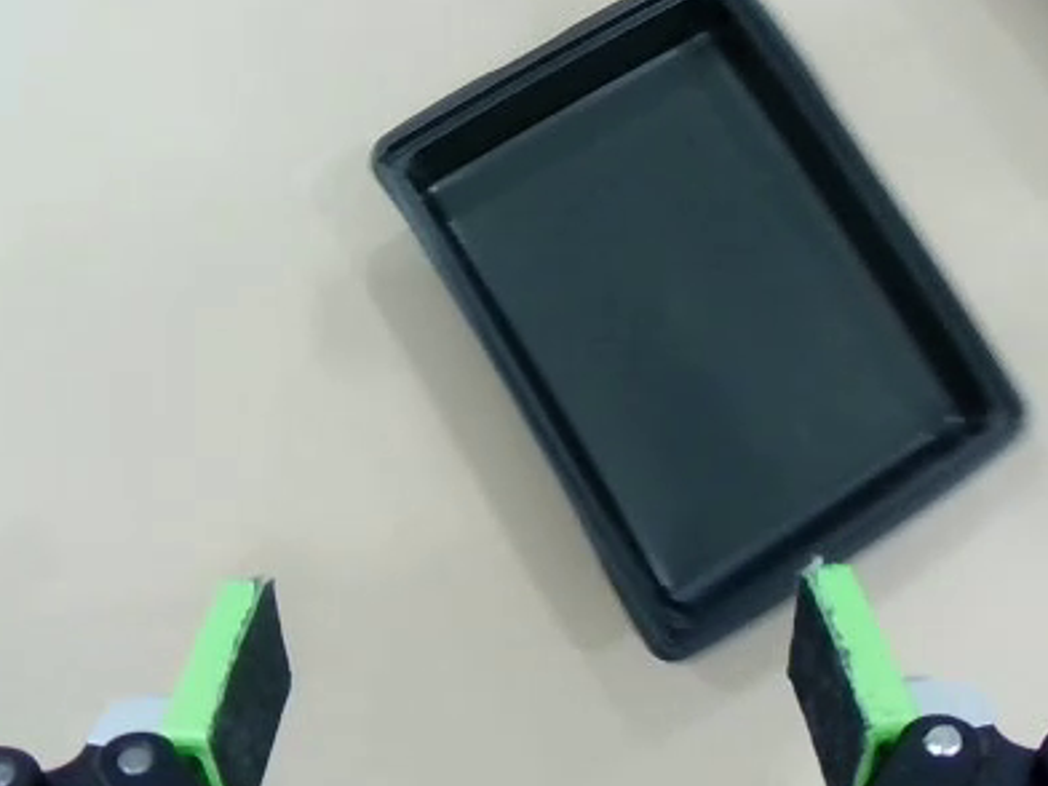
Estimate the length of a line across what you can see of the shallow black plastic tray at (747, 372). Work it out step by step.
True size ≈ 18.7 cm
Edges: (553, 43), (850, 551)
Apparent size = √((850 - 553)² + (551 - 43)²) = 588 px
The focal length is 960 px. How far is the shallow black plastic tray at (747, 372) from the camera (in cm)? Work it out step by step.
Distance = focal length · true size / apparent size = 960 · 18.7 / 588 = 30.5 cm
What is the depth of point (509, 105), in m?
0.312
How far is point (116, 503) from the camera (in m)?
0.321
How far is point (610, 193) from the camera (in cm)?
32.7
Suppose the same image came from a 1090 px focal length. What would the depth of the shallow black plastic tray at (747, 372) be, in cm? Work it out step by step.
Distance = focal length · true size / apparent size = 1090 · 18.7 / 588 = 34.7 cm
